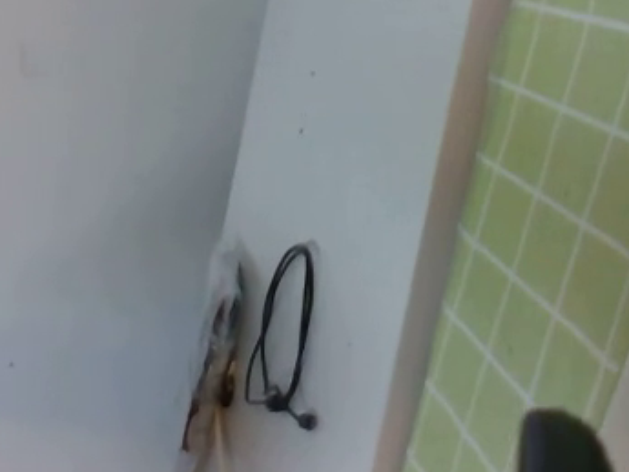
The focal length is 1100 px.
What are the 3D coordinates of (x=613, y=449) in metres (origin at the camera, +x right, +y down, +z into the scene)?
(0.099, 0.071, 0.371)

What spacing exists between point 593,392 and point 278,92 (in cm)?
73.3

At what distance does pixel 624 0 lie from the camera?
0.448m

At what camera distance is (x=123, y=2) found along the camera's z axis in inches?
55.59

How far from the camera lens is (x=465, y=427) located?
54.1cm

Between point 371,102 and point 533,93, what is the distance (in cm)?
27.9

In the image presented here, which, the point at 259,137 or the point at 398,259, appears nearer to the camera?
the point at 398,259

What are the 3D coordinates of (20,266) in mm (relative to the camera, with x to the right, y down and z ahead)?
(-407, 43, 1546)

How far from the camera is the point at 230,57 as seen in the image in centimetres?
145.6

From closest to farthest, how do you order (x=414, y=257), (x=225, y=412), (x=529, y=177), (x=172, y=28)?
(x=529, y=177), (x=414, y=257), (x=225, y=412), (x=172, y=28)

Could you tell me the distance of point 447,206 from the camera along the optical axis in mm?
644

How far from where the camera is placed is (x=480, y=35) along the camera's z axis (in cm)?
63.1

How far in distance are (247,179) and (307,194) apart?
0.893 feet

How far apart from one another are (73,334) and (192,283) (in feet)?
0.608

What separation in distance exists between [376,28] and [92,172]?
783 mm

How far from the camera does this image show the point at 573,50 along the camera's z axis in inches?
19.19

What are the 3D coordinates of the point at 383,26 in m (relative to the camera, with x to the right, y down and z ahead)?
(0.050, -0.151, 0.790)

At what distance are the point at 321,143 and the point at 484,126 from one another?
0.346 m

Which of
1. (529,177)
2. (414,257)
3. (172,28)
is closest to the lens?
(529,177)

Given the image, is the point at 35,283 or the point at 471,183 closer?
the point at 471,183

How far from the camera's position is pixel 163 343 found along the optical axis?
64.10 inches

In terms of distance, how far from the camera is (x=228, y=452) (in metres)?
1.059
